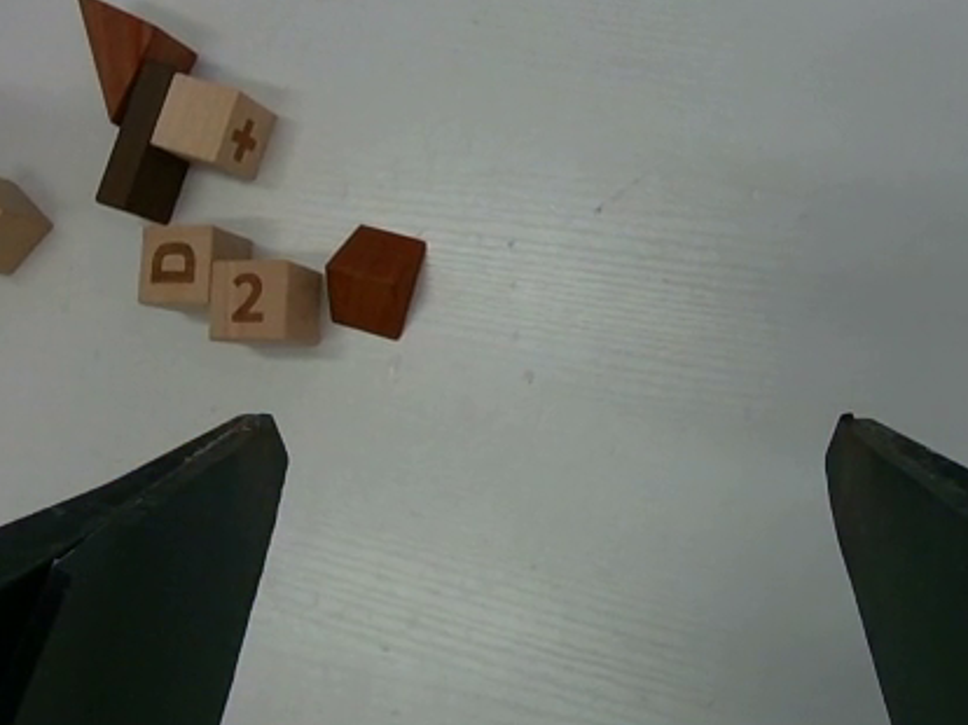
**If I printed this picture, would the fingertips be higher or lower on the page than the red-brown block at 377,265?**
Lower.

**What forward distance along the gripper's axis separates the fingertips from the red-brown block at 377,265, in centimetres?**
Roughly 15.4 centimeters.

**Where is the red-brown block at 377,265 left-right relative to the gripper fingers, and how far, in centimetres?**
6.5 centimeters left.

